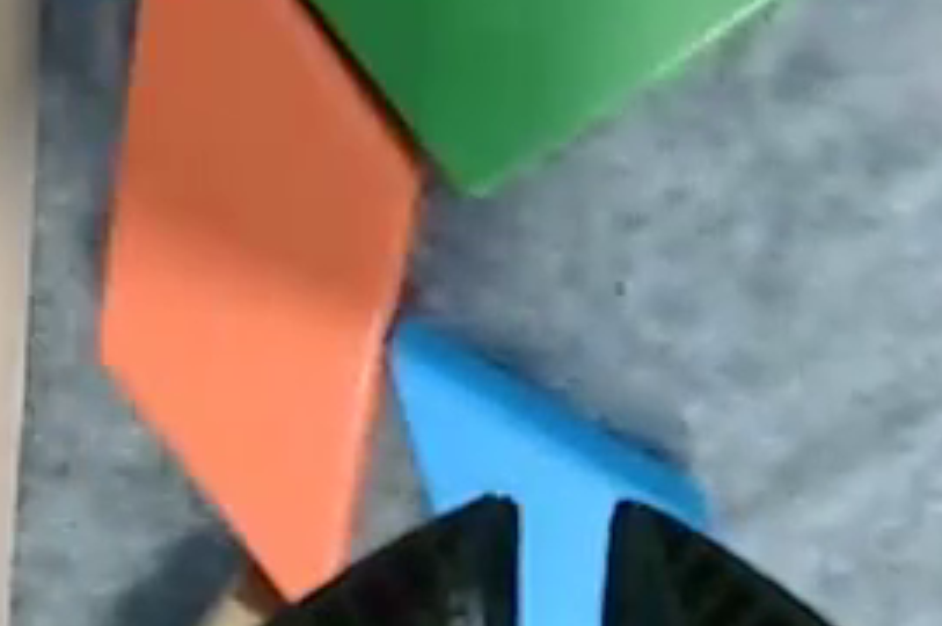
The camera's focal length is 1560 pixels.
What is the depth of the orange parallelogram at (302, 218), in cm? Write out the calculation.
Real size: about 2.6 cm
Opposite edges: (111, 194), (411, 232)
Size in the image = sqrt((411 - 111)^2 + (232 - 194)^2) = 302 px
Depth = focal length * real size / size in the image = 1560 * 2.6 / 302 = 13.4 cm
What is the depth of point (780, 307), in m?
0.146
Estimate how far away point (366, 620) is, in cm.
10.6
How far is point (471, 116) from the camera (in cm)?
13.1
